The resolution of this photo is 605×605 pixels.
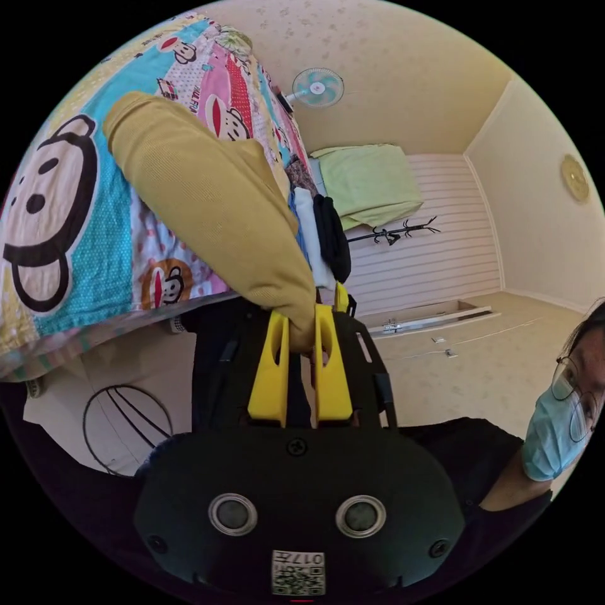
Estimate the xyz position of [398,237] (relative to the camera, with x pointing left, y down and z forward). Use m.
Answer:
(-1.279, -0.959, 2.114)

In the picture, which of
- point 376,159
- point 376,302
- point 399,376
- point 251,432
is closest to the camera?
point 251,432

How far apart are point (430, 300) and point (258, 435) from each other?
2990mm

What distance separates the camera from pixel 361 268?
8.234 ft

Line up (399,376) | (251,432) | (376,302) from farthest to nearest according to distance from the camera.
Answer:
(376,302)
(399,376)
(251,432)

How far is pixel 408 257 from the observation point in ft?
7.410

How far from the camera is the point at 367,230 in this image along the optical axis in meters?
2.258

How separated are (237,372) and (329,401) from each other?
0.139ft

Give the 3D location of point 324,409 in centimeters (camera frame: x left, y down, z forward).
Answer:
(-0.8, 3.9, 6.3)

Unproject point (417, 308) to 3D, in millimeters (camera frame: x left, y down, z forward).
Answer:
(-1713, -3, 2385)

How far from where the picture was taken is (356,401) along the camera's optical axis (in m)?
0.066

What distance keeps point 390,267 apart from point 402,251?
0.987 ft

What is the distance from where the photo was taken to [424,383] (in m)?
0.869

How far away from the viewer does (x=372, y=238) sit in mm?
2320

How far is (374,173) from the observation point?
176.7 cm

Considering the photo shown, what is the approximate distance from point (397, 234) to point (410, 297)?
37.02 inches

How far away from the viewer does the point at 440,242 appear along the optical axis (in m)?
2.057

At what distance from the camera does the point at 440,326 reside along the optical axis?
154.2 centimetres

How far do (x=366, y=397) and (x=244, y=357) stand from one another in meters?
0.059

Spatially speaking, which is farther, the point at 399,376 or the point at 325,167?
the point at 325,167

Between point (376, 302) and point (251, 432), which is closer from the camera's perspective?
point (251, 432)

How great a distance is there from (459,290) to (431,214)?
1235mm
